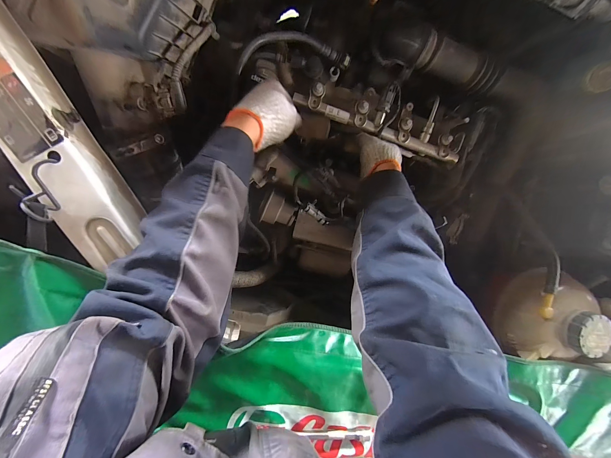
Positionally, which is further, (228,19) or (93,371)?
(228,19)

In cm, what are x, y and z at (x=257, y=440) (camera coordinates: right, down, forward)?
(-4.8, 21.1, 26.0)

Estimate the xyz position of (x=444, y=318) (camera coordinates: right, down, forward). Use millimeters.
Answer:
(134, 86, 250)

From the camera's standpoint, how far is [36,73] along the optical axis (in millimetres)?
273

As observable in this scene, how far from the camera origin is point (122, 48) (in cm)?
28.0

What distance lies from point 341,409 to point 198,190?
0.367 meters

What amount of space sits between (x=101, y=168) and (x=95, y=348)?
0.211 meters

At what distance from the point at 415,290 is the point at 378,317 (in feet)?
0.153

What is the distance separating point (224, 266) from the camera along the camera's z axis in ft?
0.992

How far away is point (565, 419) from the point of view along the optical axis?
0.442m

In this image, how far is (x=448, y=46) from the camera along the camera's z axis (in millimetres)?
431

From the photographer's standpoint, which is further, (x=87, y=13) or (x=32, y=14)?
(x=32, y=14)

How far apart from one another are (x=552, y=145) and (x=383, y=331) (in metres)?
0.551

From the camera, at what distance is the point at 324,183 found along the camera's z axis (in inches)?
19.07

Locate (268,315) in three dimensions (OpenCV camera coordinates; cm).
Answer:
(-7.0, 16.5, 49.3)

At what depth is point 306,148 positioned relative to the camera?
444 mm

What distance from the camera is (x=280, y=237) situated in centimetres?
54.9

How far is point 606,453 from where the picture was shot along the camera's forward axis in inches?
17.82

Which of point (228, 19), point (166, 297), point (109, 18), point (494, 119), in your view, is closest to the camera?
point (166, 297)

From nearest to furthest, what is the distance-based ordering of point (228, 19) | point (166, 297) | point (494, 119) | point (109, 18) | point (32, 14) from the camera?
1. point (166, 297)
2. point (109, 18)
3. point (32, 14)
4. point (494, 119)
5. point (228, 19)

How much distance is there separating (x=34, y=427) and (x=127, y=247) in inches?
7.64

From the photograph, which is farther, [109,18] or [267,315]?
[267,315]

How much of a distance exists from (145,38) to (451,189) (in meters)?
0.535
